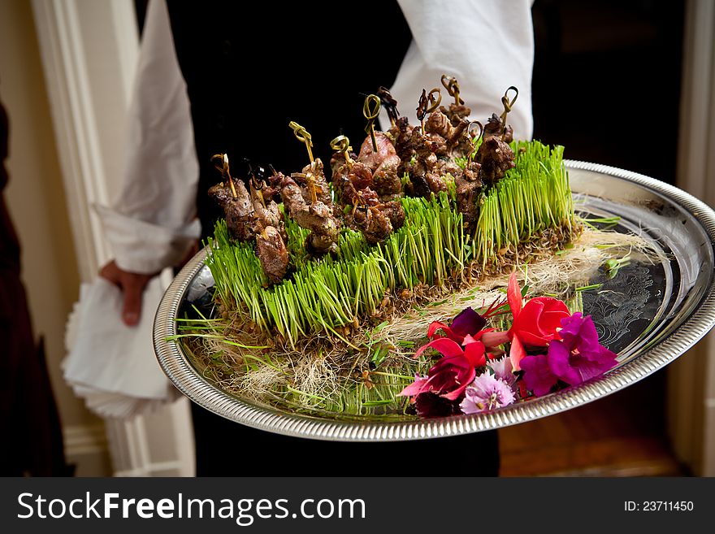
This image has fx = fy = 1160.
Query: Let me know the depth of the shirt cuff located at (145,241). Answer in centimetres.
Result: 126.8
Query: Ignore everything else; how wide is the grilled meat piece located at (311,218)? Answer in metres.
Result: 0.028
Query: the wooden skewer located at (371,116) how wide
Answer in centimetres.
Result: 1.1
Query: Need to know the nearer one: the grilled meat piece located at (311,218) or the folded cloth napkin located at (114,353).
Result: grilled meat piece
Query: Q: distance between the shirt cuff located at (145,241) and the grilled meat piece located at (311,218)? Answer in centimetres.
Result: 38.9
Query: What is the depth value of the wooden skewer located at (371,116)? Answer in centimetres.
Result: 90.0
